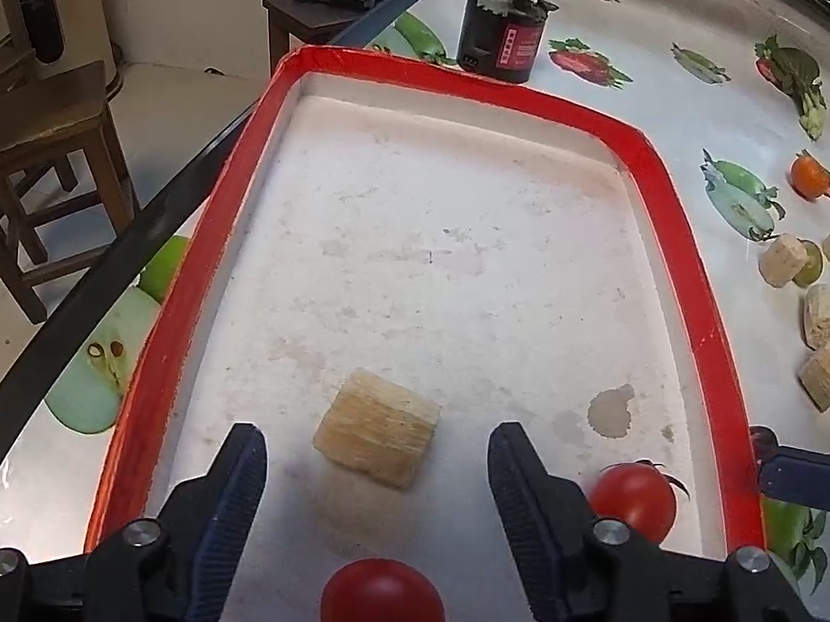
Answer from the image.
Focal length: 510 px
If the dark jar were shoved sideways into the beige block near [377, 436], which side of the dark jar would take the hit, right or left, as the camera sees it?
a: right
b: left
b
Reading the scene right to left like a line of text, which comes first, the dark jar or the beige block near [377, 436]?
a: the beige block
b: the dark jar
b
